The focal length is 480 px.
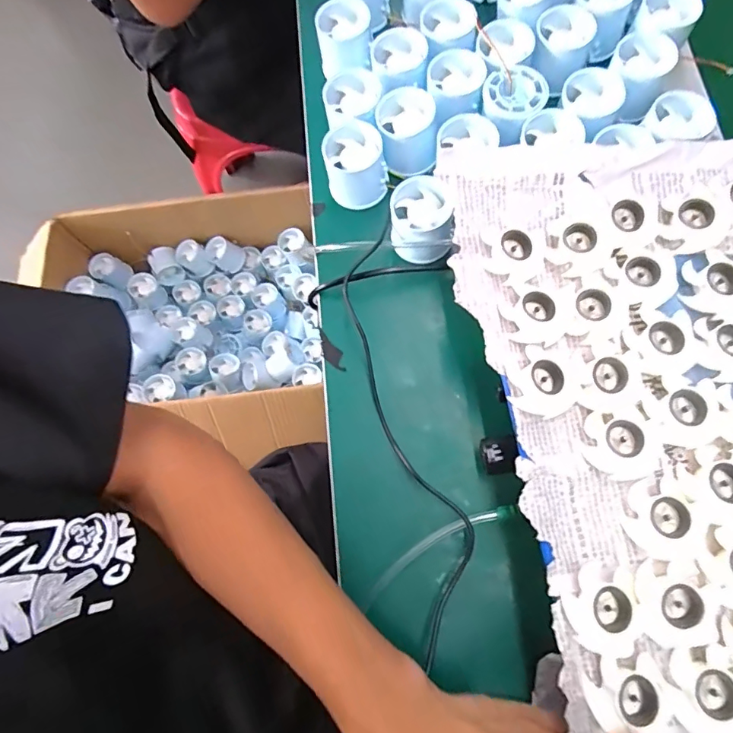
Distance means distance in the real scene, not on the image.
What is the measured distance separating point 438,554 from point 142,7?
64.4 centimetres

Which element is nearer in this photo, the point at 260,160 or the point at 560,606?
the point at 560,606

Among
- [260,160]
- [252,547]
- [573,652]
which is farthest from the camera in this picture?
[260,160]

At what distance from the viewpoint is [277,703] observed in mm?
413

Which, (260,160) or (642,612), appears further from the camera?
(260,160)

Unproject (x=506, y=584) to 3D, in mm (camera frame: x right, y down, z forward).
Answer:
(104, 161, 351)

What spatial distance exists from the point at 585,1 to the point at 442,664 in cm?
58.8

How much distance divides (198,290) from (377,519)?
0.735m

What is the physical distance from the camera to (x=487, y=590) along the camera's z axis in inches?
13.94

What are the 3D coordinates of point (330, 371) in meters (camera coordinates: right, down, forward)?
(-0.030, 0.004, 0.409)

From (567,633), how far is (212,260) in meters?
0.878

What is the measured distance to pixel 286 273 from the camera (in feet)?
3.145

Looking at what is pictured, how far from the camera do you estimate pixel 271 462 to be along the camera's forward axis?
1.888ft

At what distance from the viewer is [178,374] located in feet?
2.943

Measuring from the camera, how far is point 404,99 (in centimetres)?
42.7

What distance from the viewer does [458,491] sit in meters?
0.370

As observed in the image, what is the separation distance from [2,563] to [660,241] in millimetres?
403

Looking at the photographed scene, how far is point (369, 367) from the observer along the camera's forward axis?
40.6 cm

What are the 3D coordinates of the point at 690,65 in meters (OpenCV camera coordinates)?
(0.316, -0.293, 0.453)

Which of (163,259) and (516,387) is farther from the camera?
(163,259)

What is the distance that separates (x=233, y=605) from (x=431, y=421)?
0.192 m

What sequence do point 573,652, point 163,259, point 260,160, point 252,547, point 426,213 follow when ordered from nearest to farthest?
point 573,652, point 252,547, point 426,213, point 163,259, point 260,160

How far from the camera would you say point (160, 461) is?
30.2 cm
